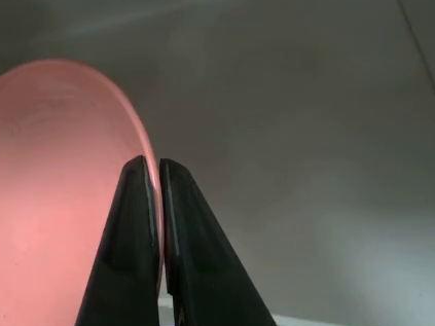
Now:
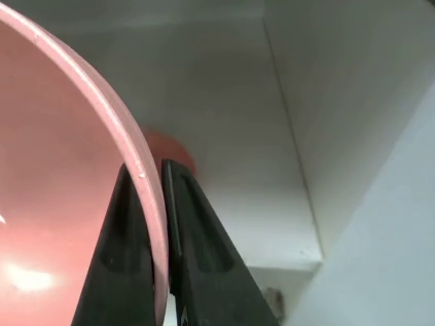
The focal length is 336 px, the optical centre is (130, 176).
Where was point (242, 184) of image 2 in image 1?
[347, 202]
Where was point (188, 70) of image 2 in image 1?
[265, 44]
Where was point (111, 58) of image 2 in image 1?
[168, 42]
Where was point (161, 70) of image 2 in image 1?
[229, 49]
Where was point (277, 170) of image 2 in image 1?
[409, 177]
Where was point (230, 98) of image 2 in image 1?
[327, 73]
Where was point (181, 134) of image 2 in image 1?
[253, 129]
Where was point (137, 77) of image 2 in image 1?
[198, 61]
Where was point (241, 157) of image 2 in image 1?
[344, 159]
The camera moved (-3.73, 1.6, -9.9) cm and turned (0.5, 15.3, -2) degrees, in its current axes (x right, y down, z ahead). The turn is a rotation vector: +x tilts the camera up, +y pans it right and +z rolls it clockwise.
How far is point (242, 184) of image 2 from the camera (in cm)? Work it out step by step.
In image 1: (347, 202)
Lens distortion: small
With the camera's turn undone = (347, 202) rotated by (-0.5, -15.3, 2) degrees = (236, 207)
Disparity in y = 207 − 184 = 23 px
Pixels from centre = 207 − 176 = 31 px
Depth = (focal length × move down − pixels from centre × move ahead) / disparity = (336 × 1.6 − 31 × (-9.9)) / 23 = (537.6 − (-306.9)) / 23 = 844.5 / 23 = 36.7 cm
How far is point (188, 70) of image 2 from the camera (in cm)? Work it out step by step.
In image 1: (265, 44)
Lens distortion: small
With the camera's turn undone = (265, 44) rotated by (-0.5, -15.3, 2) degrees = (173, 59)
Disparity in x = 173 − 188 = -15 px
Pixels from centre = 173 − 130 = 43 px
Depth = (focal length × move right − pixels from centre × move ahead) / disparity = (336 × (-3.73) − 43 × (-9.9)) / (-15) = (-1253.28 − (-425.7)) / (-15) = -827.58 / (-15) = 55.2 cm
